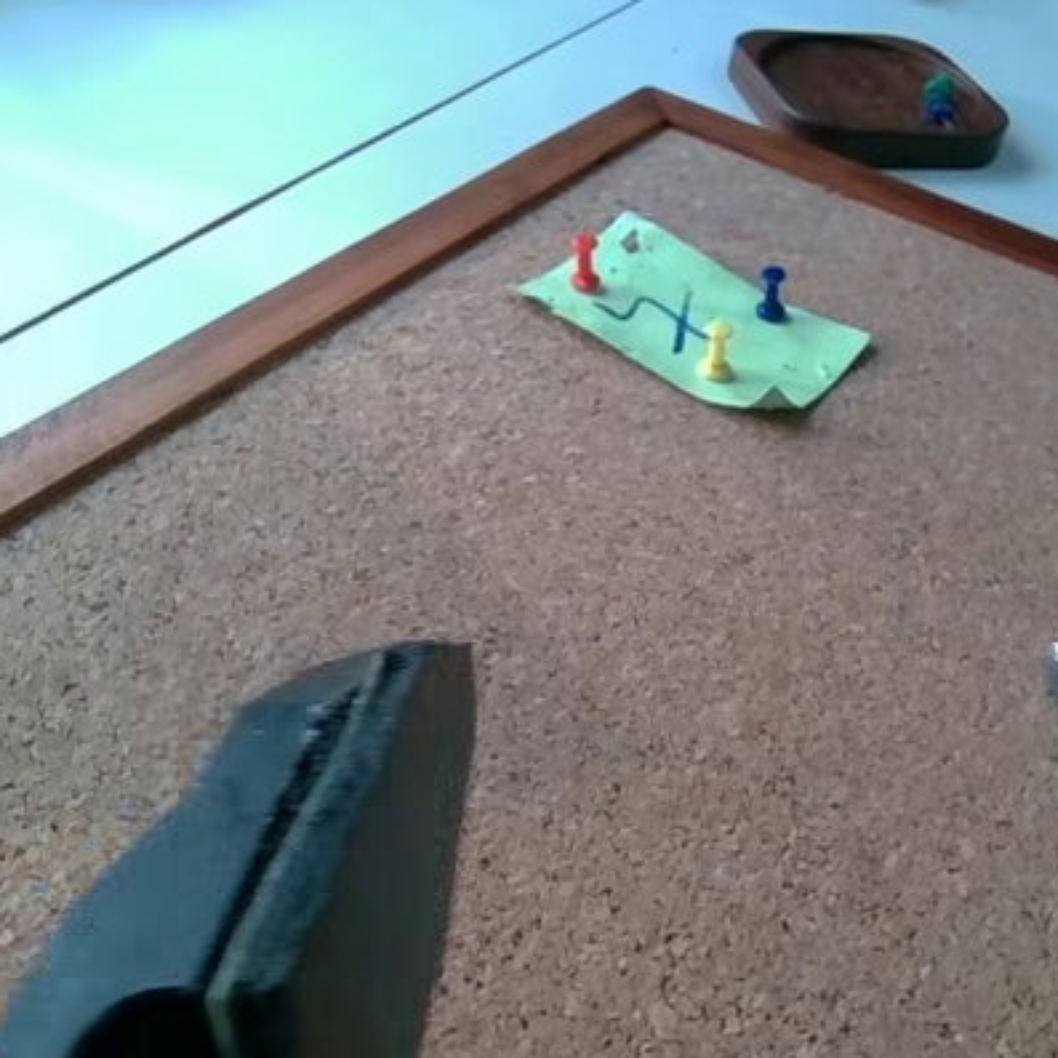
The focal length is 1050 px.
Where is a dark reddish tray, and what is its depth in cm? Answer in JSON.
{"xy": [835, 91], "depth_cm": 38.2}
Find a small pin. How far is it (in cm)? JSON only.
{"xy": [939, 94], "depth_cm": 38.8}
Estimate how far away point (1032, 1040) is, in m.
0.147
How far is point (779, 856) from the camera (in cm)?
16.2
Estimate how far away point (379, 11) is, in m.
0.399
